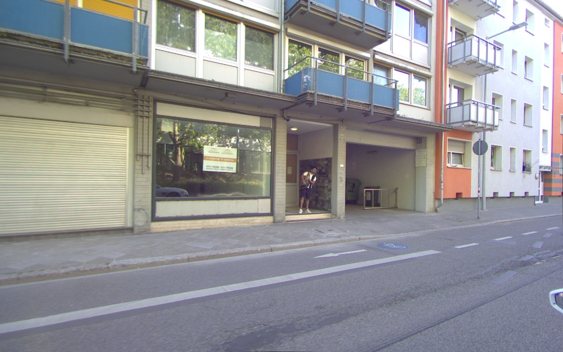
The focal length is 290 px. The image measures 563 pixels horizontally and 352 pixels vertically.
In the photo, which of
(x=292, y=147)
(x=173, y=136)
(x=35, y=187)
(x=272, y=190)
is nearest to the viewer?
(x=35, y=187)

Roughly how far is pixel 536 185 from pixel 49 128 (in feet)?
87.0

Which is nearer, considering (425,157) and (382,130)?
(382,130)

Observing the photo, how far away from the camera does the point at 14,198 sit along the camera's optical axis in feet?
20.3

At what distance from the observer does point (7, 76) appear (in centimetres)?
609

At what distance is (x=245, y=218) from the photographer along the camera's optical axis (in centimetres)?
888

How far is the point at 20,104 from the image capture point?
6.21 meters

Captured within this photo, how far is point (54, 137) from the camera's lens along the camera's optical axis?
6545 millimetres

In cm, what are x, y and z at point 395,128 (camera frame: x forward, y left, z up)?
(1215, -469, 202)

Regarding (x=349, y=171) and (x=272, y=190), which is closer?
(x=272, y=190)

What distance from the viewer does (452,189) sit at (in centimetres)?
1401

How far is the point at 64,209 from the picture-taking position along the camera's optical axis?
662 cm

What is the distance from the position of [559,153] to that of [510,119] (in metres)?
7.98

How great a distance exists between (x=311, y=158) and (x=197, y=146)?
651 cm

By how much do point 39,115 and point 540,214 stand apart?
19.2 metres

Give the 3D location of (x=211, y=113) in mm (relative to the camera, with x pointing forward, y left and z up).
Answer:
(8288, 2072, 1783)

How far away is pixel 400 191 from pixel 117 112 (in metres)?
12.6

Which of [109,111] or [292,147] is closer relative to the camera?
[109,111]

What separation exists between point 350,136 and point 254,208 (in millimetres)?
5107

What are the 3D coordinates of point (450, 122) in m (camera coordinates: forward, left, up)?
(13.28, -7.68, 2.44)

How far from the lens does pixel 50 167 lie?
21.4 feet

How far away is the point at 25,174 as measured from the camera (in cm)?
629

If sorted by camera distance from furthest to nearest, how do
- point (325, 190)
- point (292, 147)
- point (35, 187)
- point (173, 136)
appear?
point (173, 136)
point (292, 147)
point (325, 190)
point (35, 187)
